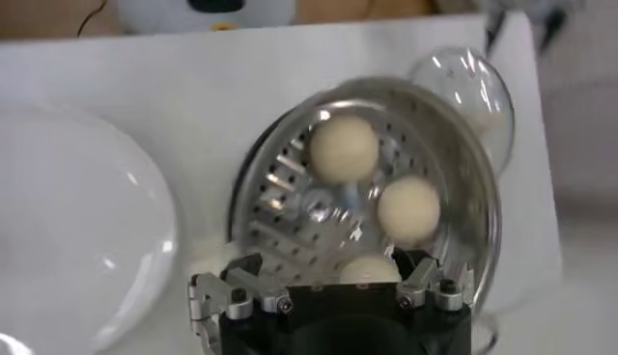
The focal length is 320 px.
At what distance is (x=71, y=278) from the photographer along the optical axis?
1.308ft

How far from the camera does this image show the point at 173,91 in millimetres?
439

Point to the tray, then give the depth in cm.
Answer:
(287, 194), 34.6 cm

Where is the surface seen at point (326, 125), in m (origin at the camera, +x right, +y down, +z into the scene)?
(0.016, -0.061, 0.340)

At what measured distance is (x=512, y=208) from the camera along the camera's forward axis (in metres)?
0.66

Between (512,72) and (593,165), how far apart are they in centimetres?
43.4

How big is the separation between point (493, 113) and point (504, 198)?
0.19 metres

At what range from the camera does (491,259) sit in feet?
1.17

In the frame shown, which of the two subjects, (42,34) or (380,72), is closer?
(380,72)

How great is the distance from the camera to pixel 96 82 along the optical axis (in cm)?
40.3

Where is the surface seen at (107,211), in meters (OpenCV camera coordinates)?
(-0.263, 0.037, 0.407)

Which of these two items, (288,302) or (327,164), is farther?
(327,164)

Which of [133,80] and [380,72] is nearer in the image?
[133,80]

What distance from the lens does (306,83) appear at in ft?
1.67

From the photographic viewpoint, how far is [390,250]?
392mm

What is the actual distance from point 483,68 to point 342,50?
30.4 centimetres

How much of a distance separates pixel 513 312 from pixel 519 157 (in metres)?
0.32

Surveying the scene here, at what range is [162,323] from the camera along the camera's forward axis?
447mm
